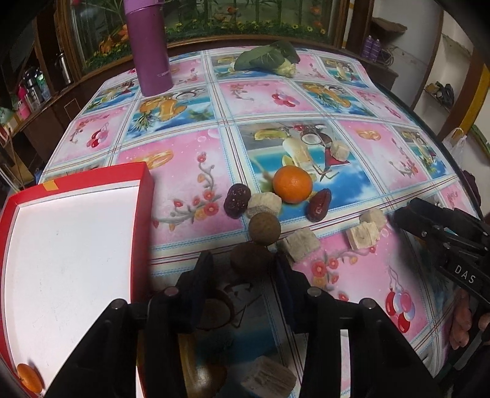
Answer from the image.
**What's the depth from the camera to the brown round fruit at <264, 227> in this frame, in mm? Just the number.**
121

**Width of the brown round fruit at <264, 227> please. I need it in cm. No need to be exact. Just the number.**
2

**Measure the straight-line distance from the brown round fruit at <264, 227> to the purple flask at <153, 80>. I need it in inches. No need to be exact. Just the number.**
12

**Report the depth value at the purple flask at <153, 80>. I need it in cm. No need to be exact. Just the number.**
25

